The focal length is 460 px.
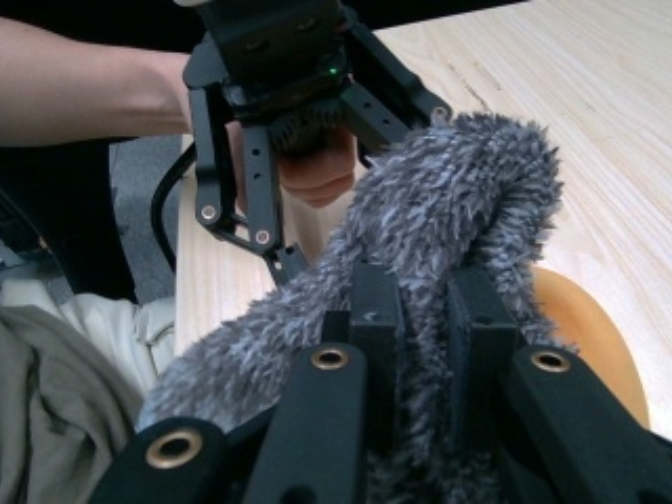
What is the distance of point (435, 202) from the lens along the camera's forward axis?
3.29 inches

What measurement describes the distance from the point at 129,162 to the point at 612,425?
5.814ft

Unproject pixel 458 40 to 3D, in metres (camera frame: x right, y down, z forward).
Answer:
(0.131, -0.224, 0.475)

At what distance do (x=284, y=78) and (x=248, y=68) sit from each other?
15 millimetres

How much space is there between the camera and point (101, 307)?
0.394m

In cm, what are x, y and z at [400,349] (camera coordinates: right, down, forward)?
(1.1, 1.6, 7.4)

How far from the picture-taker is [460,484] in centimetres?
7.9

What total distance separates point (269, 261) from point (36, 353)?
0.853 feet

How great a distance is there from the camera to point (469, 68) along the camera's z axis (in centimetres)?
43.5

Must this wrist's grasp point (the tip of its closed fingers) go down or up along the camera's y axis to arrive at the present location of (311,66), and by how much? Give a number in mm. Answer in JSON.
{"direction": "up", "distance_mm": 81}

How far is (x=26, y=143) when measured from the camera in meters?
0.345

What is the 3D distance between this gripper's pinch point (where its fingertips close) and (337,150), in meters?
0.130

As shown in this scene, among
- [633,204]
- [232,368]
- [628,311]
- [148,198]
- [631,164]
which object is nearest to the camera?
[232,368]

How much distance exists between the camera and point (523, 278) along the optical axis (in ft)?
0.292

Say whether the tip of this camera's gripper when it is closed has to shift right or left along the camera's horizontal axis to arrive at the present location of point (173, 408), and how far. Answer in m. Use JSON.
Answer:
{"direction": "left", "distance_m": 0.049}

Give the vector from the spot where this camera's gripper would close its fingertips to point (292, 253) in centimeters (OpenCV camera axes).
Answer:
(-3.2, -0.6, 5.5)

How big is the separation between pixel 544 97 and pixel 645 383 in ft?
0.870

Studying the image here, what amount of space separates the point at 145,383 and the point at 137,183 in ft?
4.377

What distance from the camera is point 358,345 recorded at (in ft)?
0.239

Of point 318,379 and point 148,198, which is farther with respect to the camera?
point 148,198

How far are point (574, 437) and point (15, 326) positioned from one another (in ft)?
1.314

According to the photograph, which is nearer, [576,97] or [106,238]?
[576,97]

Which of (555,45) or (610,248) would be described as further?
(555,45)

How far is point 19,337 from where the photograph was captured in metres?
0.344

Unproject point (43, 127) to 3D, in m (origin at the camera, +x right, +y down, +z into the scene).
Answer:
(-0.199, -0.085, 0.324)

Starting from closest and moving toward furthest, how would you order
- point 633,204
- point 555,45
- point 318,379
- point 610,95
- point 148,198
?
point 318,379
point 633,204
point 610,95
point 555,45
point 148,198

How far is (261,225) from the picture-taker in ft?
0.550
